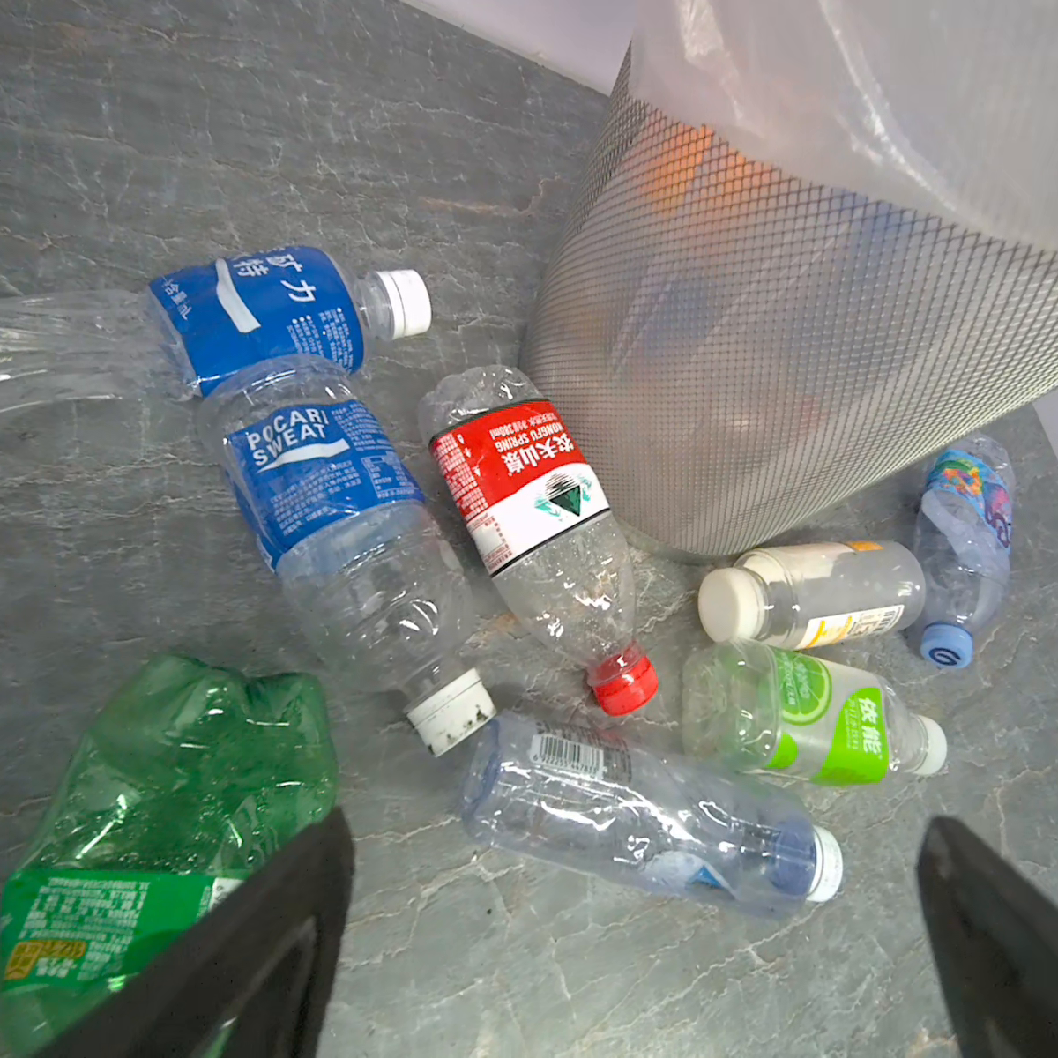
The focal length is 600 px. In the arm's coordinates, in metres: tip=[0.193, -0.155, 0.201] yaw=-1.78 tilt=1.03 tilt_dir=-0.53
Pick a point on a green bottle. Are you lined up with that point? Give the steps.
Green bottle: pixel (199, 777)
Going straight down, the gripper lands at: (393, 863)
Offset right in the image ≈ -0.073 m
Offset up in the image ≈ 0.024 m
Image right, in the arm's axes = (cos(yaw), sin(yaw)) = (cos(-1.78), sin(-1.78)) = (-0.208, -0.978)
Image up, in the arm's axes = (-sin(yaw), cos(yaw)) = (0.978, -0.208)
Move = offset right × image right + offset up × image up = -0.073 × (-0.208, -0.978) + 0.024 × (0.978, -0.208) = (0.039, 0.066) m
Goal = tip + move = (0.193, -0.155) + (0.039, 0.066) = (0.232, -0.089) m
Length of the move = √(0.039² + 0.066²) = 0.077 m
Lined up (within 0.02 m)? 0.077 ≥ 0.02, so no
